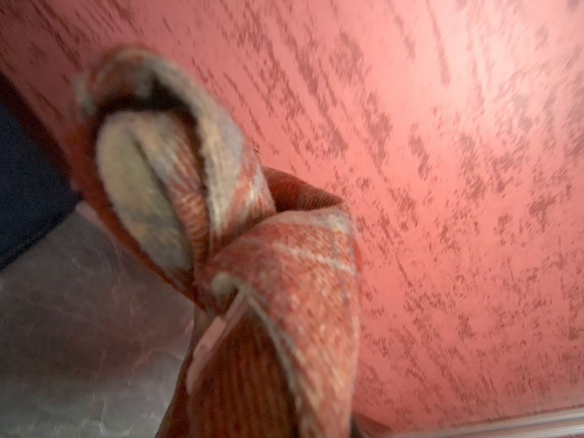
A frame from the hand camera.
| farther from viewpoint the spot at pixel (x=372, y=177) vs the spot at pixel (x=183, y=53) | spot at pixel (x=372, y=177) |
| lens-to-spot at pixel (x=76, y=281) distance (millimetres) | 252 |
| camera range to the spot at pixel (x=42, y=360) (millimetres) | 209 |
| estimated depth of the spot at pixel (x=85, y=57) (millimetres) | 222 |
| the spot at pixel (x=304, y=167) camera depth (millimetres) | 264 |
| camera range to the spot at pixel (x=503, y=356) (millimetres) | 437 |
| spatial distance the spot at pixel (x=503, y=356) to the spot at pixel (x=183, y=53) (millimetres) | 638 |
